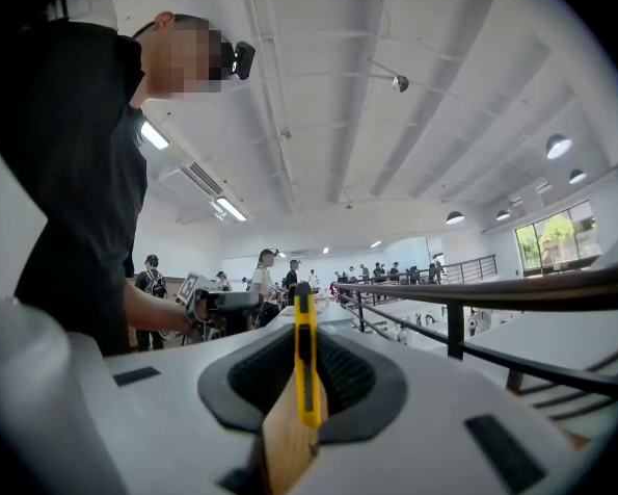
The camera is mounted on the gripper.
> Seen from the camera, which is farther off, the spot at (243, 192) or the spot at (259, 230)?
The spot at (259, 230)
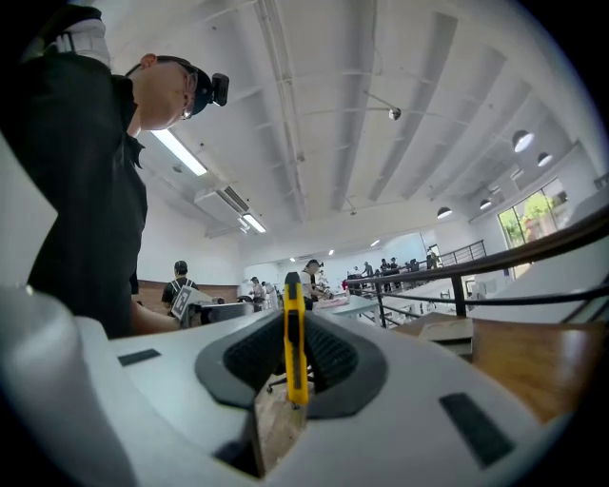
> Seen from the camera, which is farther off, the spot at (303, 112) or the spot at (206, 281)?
The spot at (206, 281)
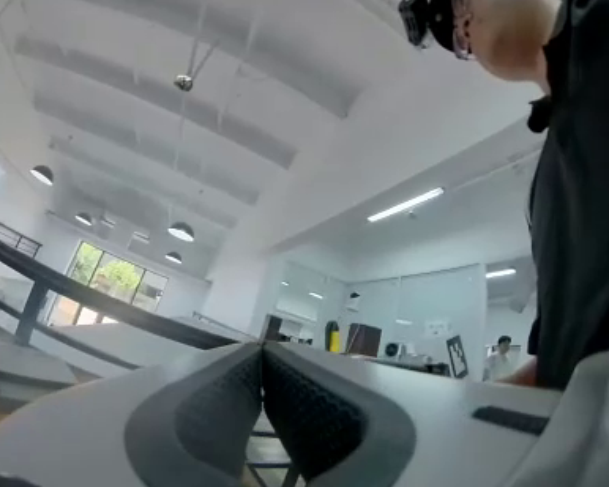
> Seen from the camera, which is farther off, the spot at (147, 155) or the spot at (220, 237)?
The spot at (220, 237)
